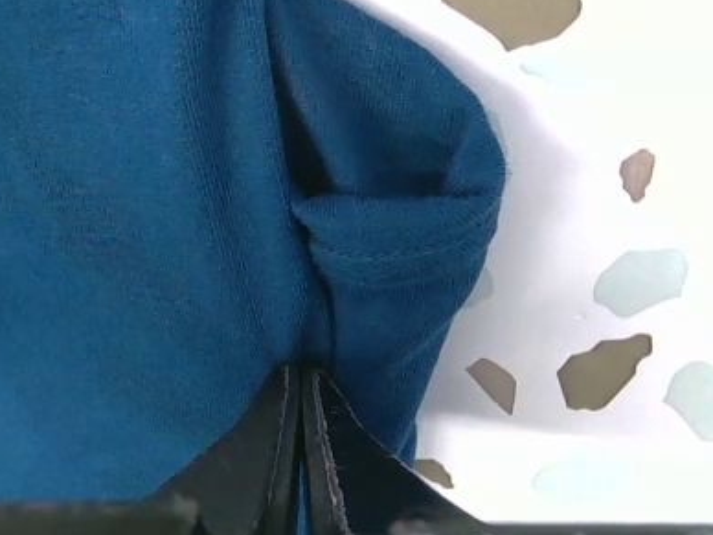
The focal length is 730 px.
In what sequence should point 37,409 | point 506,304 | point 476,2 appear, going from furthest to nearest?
point 37,409, point 506,304, point 476,2

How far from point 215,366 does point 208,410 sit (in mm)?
12

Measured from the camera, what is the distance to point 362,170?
4.78 inches

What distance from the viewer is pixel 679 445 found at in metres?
0.140

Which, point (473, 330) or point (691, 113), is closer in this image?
point (691, 113)

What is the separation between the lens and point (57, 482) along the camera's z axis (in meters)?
0.165

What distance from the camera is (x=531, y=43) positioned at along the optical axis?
11.4 centimetres

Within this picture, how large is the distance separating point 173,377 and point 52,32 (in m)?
0.069

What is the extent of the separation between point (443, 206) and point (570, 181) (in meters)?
0.022

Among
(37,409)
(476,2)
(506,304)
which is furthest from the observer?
(37,409)

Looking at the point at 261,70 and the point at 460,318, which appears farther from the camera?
the point at 460,318

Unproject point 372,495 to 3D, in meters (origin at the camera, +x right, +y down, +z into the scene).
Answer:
(0.002, 0.026, 0.081)

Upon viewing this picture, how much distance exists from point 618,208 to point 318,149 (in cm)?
5.0

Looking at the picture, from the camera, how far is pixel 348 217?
0.121 m

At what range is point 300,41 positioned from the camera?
0.115 metres

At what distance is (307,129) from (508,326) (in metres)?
0.052

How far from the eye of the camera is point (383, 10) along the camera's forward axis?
11.6 centimetres

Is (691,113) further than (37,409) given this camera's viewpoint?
No

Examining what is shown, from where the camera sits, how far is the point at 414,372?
0.455 ft

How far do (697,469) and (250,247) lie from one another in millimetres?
96

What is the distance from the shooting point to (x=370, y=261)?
0.123 m

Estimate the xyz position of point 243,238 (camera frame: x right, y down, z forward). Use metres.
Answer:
(-0.020, -0.005, 0.128)

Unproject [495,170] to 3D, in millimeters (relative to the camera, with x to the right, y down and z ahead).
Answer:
(22, -15, 117)
